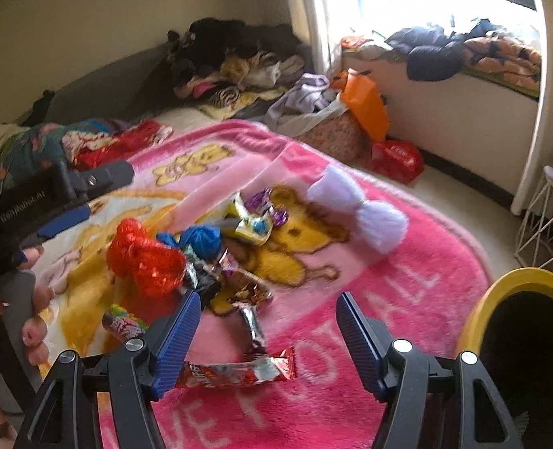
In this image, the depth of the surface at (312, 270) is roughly 11 in.
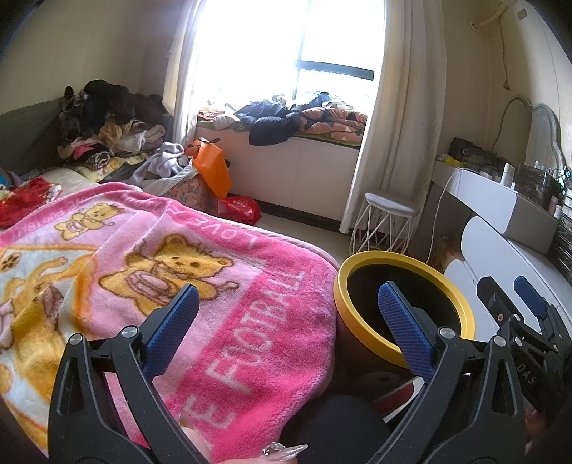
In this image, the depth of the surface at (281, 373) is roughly 8 in.
